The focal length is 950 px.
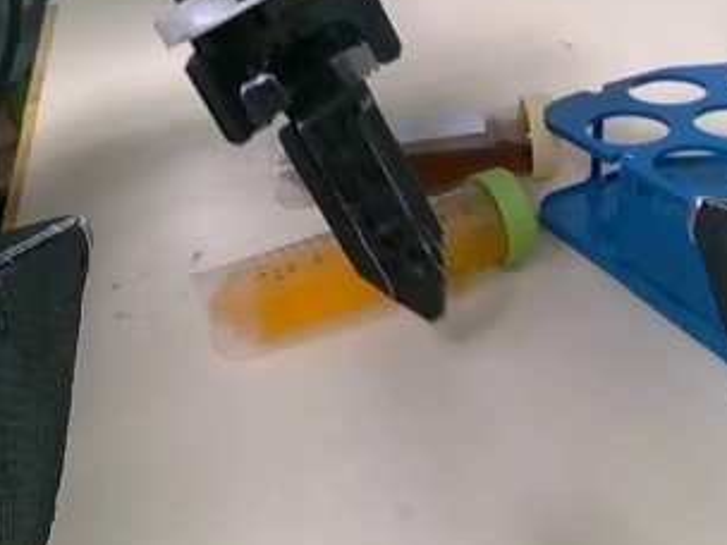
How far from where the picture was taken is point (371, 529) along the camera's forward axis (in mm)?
241

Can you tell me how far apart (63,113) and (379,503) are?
13.26 inches

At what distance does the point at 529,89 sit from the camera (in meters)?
0.454

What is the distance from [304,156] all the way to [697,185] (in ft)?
0.370

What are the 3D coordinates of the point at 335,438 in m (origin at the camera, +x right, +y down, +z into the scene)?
(-0.008, 0.047, 0.269)

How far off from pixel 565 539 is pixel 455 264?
0.108 metres

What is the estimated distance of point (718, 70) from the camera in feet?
1.137

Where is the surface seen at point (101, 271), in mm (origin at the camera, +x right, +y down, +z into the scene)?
(-100, -1, 356)

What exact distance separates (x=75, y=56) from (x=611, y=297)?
0.444 m

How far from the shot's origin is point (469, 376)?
286 mm

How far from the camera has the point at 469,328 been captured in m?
0.305

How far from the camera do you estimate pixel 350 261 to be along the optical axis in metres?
0.304

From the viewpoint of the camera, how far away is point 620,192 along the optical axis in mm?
299

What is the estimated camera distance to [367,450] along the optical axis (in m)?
0.265

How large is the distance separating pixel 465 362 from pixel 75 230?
0.204m

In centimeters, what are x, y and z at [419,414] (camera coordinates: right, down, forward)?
(1.6, 4.0, 27.5)

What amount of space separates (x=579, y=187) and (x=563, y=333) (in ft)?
0.248

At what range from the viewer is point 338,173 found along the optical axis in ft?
0.877
